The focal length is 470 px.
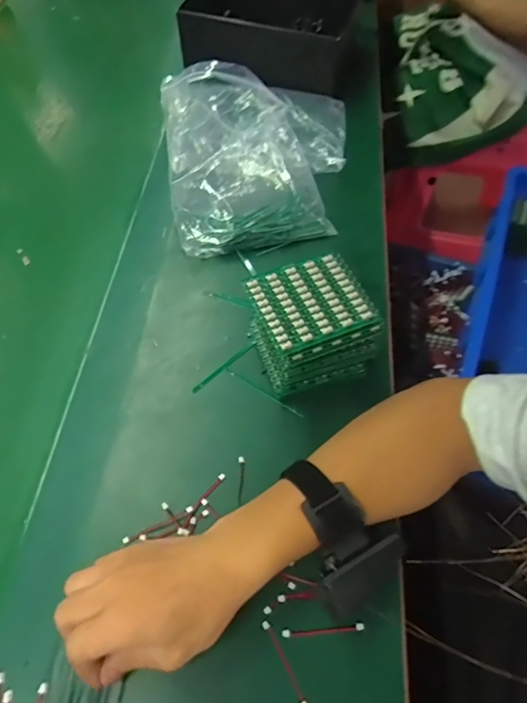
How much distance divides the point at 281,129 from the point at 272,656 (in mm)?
536

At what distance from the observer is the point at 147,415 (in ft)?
1.403

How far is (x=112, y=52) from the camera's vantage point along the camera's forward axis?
1.151 metres

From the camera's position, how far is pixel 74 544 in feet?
1.229

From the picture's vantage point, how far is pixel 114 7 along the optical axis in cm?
106.0

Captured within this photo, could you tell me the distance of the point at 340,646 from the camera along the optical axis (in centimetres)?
33.7

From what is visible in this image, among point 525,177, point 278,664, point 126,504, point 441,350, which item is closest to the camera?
point 278,664

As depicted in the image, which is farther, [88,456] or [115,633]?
[88,456]

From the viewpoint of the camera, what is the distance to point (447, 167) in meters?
1.338

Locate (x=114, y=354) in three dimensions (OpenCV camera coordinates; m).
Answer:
(-0.145, 0.003, 0.460)

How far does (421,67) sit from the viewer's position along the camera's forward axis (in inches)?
40.64

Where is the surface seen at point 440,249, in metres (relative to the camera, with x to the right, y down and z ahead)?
(0.539, -0.312, 1.439)

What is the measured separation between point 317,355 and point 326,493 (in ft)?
0.377

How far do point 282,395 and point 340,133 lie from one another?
40.4 centimetres

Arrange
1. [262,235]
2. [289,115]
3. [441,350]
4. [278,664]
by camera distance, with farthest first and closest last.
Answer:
[441,350] > [289,115] > [262,235] > [278,664]

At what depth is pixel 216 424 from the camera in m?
0.426

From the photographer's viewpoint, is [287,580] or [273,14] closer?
[287,580]

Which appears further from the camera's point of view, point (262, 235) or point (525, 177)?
point (525, 177)

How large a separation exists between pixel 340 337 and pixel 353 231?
1.025 ft

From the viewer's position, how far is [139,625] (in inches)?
11.16

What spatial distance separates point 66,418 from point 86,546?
0.373ft

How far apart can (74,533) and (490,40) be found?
3.958ft

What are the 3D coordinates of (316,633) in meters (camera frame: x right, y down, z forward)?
(0.039, 0.203, 0.340)
